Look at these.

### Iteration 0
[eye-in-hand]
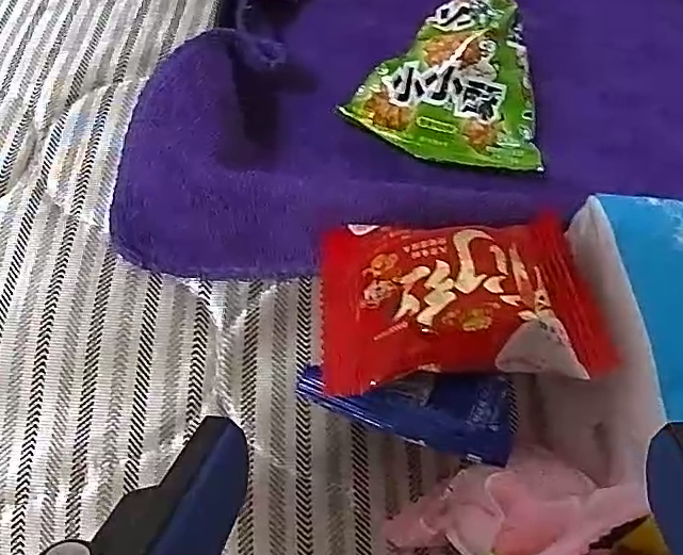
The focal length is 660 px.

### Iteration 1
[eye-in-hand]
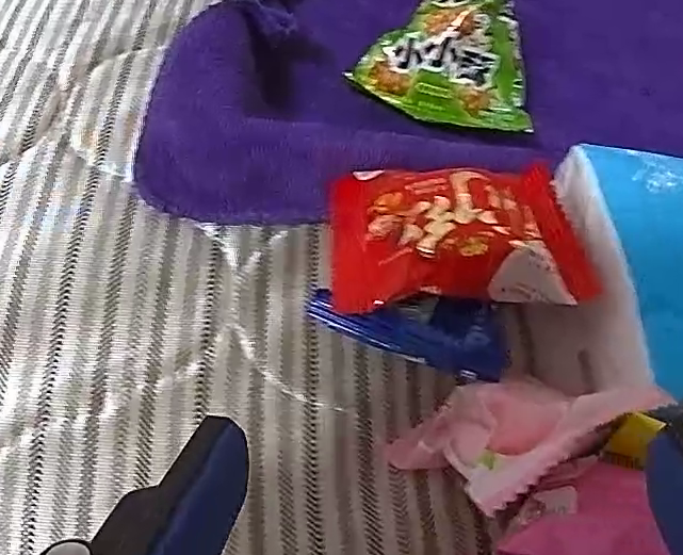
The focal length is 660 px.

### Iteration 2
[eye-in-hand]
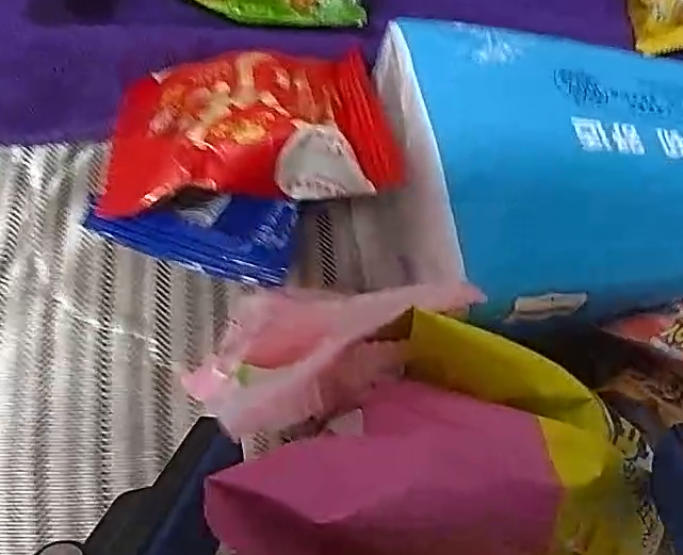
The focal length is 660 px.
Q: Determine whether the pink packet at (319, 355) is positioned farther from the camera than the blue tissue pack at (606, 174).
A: nope
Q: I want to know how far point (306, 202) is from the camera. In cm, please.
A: approximately 19.3 cm
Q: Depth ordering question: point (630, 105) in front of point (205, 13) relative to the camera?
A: yep
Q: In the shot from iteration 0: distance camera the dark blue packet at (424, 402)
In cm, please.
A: approximately 15.5 cm
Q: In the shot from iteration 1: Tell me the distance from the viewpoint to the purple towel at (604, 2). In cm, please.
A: approximately 32.5 cm
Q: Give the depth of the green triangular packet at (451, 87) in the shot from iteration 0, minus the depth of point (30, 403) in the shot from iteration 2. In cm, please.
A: 5.9 cm
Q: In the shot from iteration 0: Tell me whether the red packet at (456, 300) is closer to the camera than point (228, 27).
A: yep
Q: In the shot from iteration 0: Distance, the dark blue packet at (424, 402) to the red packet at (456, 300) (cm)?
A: approximately 2.6 cm
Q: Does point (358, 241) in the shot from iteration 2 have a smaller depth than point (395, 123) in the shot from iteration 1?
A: yep
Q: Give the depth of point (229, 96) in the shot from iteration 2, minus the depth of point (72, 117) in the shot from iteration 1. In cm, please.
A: -7.9 cm
